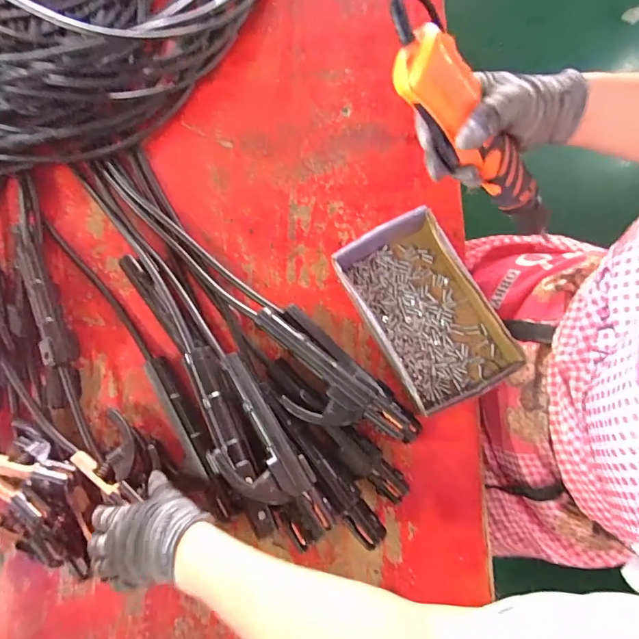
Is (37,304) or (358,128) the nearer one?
(37,304)

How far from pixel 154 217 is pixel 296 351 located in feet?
0.865

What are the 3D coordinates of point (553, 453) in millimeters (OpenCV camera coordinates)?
(238, 136, 435)

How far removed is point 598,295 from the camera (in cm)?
36.5

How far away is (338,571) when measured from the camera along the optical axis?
1.489 feet

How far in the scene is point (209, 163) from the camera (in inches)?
22.20

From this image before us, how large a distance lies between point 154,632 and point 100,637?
5.9 cm

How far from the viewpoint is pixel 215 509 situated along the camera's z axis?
0.460 metres

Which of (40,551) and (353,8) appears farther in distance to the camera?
(353,8)

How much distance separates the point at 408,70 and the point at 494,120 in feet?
0.251

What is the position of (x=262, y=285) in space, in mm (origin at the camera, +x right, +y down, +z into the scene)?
(-71, -42, 527)

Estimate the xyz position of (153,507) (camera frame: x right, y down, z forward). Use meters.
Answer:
(-0.152, 0.172, 0.392)

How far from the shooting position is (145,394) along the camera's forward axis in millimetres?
516

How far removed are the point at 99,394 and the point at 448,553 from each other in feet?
1.438

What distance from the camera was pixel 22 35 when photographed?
59.0cm

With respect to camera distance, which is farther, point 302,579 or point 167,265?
point 167,265

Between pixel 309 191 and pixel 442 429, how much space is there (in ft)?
1.077

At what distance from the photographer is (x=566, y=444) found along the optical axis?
410mm

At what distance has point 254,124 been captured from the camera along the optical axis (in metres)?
0.562

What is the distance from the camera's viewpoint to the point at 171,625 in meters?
0.461

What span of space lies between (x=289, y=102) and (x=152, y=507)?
19.60 inches

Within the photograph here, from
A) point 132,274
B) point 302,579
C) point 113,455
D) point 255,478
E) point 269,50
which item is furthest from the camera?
point 269,50

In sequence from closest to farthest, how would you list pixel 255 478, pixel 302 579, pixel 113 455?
pixel 302 579 → pixel 255 478 → pixel 113 455
